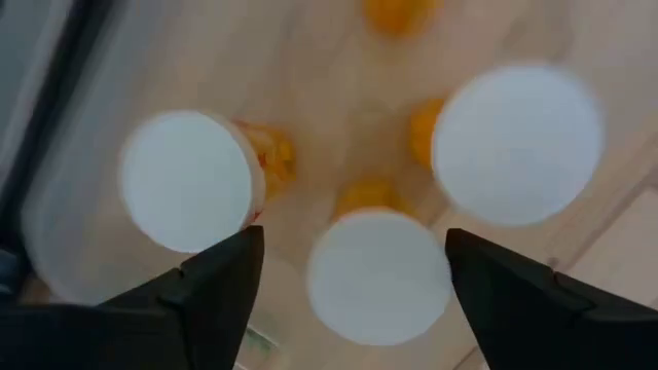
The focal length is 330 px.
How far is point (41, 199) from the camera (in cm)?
17.8
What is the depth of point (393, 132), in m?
0.157
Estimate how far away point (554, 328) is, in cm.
6.4
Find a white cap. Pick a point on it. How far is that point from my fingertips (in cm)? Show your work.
Where the fingertips would meet: at (362, 246), depth: about 11.0 cm
White cap: at (519, 142), depth: about 8.4 cm
Forward = object depth - fingertip depth = 8.4 - 11.0 = -2.6 cm
Right of the fingertips: about 3.8 cm
Down from the fingertips: about -3.1 cm
Total distance = sqrt(forward^2 + right^2 + down^2) = sqrt((-2.6)^2 + 3.8^2 + (-3.1)^2) = 5.6 cm
